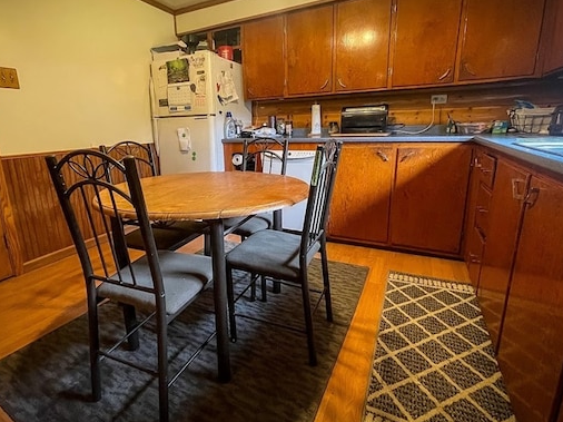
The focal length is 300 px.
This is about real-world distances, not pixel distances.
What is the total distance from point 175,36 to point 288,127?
1718 mm

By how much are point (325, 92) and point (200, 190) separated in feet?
6.31

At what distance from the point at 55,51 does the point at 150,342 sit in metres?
2.28

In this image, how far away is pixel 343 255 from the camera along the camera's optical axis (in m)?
2.50

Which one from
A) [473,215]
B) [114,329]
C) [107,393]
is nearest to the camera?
[107,393]

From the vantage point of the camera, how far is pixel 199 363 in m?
1.37

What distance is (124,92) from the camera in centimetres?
269

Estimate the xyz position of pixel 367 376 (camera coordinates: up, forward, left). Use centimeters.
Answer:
(-68, 134, -35)

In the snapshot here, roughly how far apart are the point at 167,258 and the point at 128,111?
212 centimetres

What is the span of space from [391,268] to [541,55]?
1.83m

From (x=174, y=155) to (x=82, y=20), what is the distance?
1.35 metres

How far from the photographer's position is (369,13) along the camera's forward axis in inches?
98.0

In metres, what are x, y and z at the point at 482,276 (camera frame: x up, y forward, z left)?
(-0.34, 1.75, -1.07)

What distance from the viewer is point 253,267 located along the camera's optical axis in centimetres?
133

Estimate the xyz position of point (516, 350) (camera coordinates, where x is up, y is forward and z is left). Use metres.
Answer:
(-0.48, 1.17, -0.82)

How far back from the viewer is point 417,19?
7.82 ft

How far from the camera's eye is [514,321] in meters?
1.21

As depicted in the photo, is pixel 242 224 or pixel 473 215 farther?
pixel 473 215

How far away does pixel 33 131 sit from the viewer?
2.07 m

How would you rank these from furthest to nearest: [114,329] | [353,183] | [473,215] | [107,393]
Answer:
1. [353,183]
2. [473,215]
3. [114,329]
4. [107,393]

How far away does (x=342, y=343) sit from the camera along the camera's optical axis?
1523 millimetres

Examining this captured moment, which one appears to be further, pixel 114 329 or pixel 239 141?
pixel 239 141

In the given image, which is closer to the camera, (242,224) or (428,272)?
(242,224)
